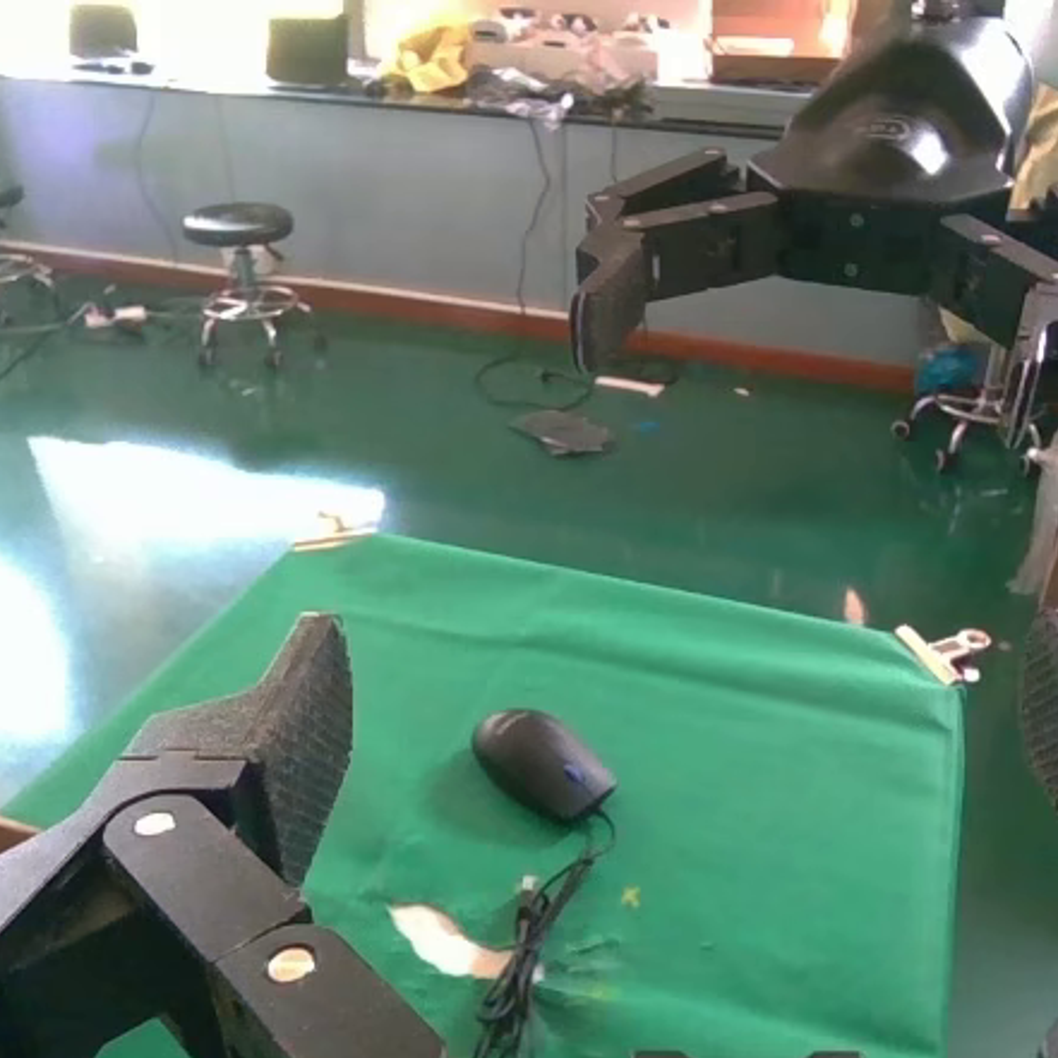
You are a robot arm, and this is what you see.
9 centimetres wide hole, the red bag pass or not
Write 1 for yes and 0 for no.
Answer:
not in view
